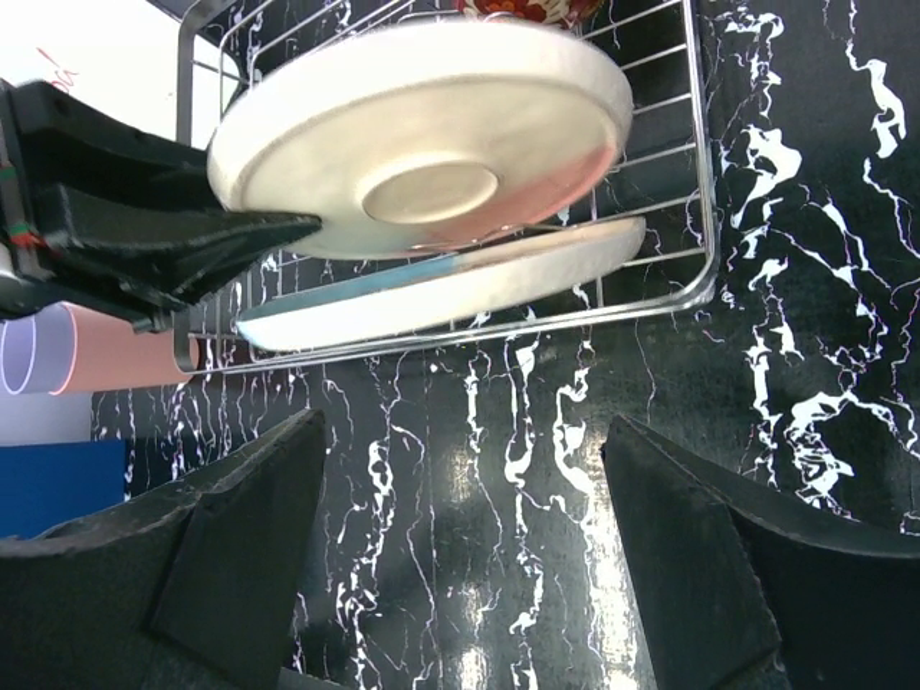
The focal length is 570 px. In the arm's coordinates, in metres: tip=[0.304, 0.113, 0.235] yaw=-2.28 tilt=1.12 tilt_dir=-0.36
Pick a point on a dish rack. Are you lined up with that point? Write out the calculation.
Dish rack: at (659, 183)
Spot straight below the gripper: (683, 424)
Offset right in the image ≈ -0.004 m
Offset up in the image ≈ 0.147 m
Image right, in the arm's axes = (cos(yaw), sin(yaw)) = (cos(-2.28), sin(-2.28)) = (-0.651, -0.759)
Image up, in the arm's axes = (-sin(yaw), cos(yaw)) = (0.759, -0.651)
Move = offset right · image right + offset up · image up = -0.004 · (-0.651, -0.759) + 0.147 · (0.759, -0.651) = (0.114, -0.093) m
Target = tip + move = (0.304, 0.113) + (0.114, -0.093) = (0.418, 0.020) m
Distance to move = √(0.114² + (-0.093)²) = 0.147 m
Lined up (within 0.02 m)? 0.147 ≥ 0.02, so no
